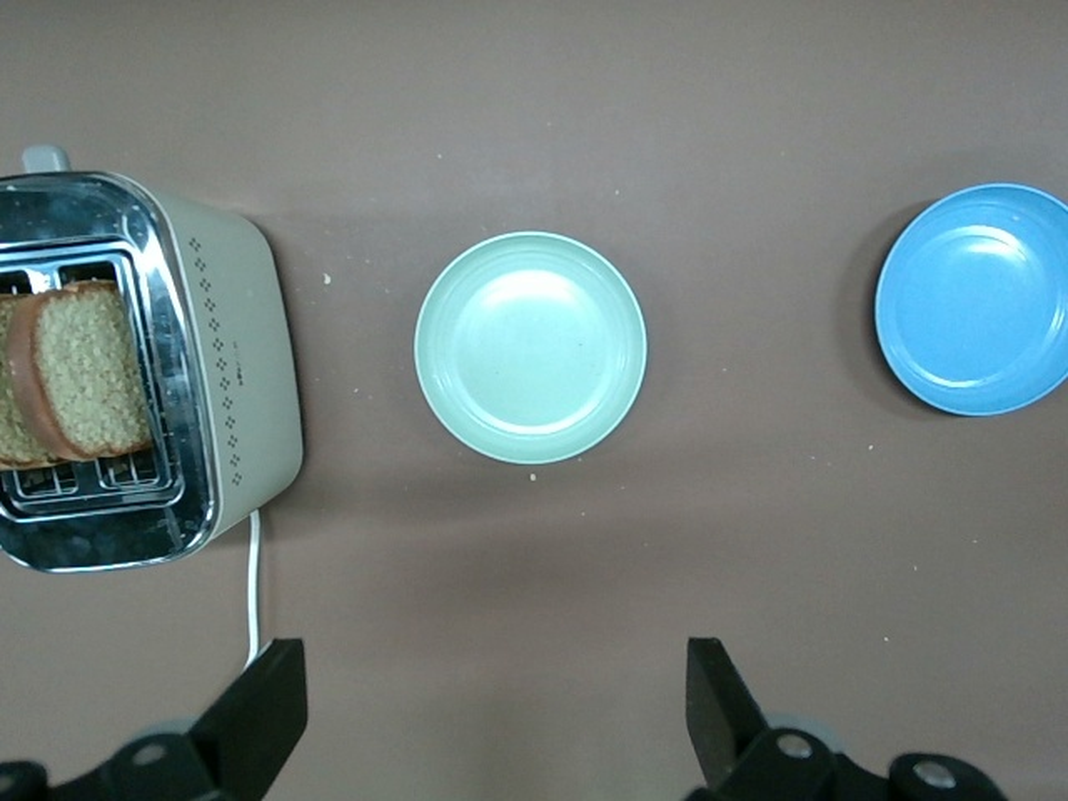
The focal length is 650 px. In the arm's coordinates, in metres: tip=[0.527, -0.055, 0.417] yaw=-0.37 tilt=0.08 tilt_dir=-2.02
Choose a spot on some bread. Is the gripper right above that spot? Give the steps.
Bread: at (72, 357)
Spot straight below the gripper: (530, 398)
Offset right in the image ≈ -0.262 m
Offset up in the image ≈ 0.061 m
Image right, in the arm's axes = (cos(yaw), sin(yaw)) = (cos(-0.37), sin(-0.37)) = (0.932, -0.362)
Image up, in the arm's axes = (-sin(yaw), cos(yaw)) = (0.362, 0.932)
Move = offset right × image right + offset up × image up = -0.262 × (0.932, -0.362) + 0.061 × (0.362, 0.932) = (-0.222, 0.152) m
New position = tip + move = (0.527, -0.055) + (-0.222, 0.152) = (0.305, 0.097) m
Length of the move = √((-0.222)² + 0.152²) = 0.269 m
Lined up (within 0.02 m)? 0.269 ≥ 0.02, so no
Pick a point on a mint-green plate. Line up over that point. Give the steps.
Mint-green plate: at (531, 329)
Spot straight below the gripper: (530, 398)
Offset right in the image ≈ 0.003 m
Offset up in the image ≈ 0.061 m
Image right, in the arm's axes = (cos(yaw), sin(yaw)) = (cos(-0.37), sin(-0.37)) = (0.932, -0.362)
Image up, in the arm's axes = (-sin(yaw), cos(yaw)) = (0.362, 0.932)
Move = offset right × image right + offset up × image up = 0.003 × (0.932, -0.362) + 0.061 × (0.362, 0.932) = (0.025, 0.056) m
New position = tip + move = (0.527, -0.055) + (0.025, 0.056) = (0.552, 0.001) m
Length of the move = √(0.025² + 0.056²) = 0.061 m
Lined up already (within 0.02 m)? 0.061 ≥ 0.02, so no
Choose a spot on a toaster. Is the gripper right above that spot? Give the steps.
Toaster: at (191, 266)
Spot straight below the gripper: (530, 398)
Offset right in the image ≈ -0.212 m
Offset up in the image ≈ 0.114 m
Image right, in the arm's axes = (cos(yaw), sin(yaw)) = (cos(-0.37), sin(-0.37)) = (0.932, -0.362)
Image up, in the arm's axes = (-sin(yaw), cos(yaw)) = (0.362, 0.932)
Move = offset right × image right + offset up × image up = -0.212 × (0.932, -0.362) + 0.114 × (0.362, 0.932) = (-0.156, 0.183) m
New position = tip + move = (0.527, -0.055) + (-0.156, 0.183) = (0.371, 0.128) m
Length of the move = √((-0.156)² + 0.183²) = 0.240 m
Lined up (within 0.02 m)? 0.240 ≥ 0.02, so no
